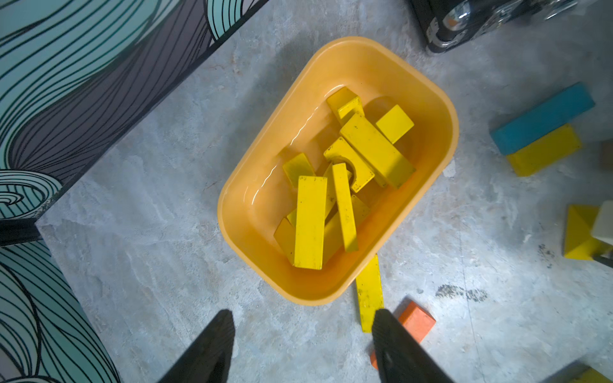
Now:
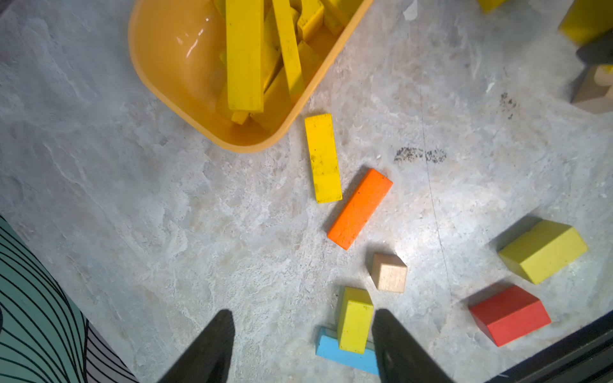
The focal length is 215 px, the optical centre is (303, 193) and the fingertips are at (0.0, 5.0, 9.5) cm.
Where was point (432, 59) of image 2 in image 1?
[470, 210]
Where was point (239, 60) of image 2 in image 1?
[306, 229]
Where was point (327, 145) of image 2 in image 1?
[373, 282]
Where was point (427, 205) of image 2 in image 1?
[469, 340]
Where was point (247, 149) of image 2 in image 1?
[308, 303]
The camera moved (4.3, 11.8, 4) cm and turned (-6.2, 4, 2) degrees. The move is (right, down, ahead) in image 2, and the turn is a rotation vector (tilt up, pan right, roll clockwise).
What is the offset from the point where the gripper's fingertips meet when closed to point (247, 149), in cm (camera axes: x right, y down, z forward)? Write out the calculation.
Same point in image 1: (308, 303)
Lens distortion: small, but non-square pixels can throw off triangulation
Depth by eye ≈ 19.1 cm
Right of the camera ≈ -4.9 cm
Down from the camera ≈ -3.7 cm
Offset = (right, down, depth) - fingertips = (-4.9, -3.7, 19.1) - (0.0, 5.0, 9.5) = (-4.9, -8.7, 9.6) cm
Between the fingers? no
